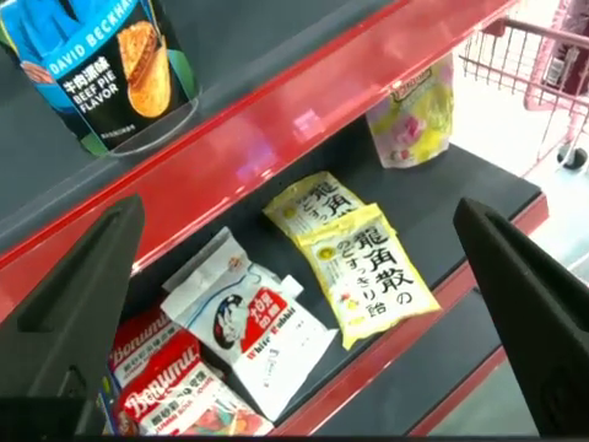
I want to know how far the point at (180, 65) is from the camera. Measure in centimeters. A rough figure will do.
Its depth is about 18 cm.
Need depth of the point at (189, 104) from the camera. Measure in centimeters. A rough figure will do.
I'd estimate 18 cm.
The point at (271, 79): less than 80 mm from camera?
no
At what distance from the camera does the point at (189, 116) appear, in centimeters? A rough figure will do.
Depth: 18 cm.
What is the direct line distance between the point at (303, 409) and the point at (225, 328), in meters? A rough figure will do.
0.14 m or so.
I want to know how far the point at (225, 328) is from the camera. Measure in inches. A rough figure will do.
Its depth is about 21 in.
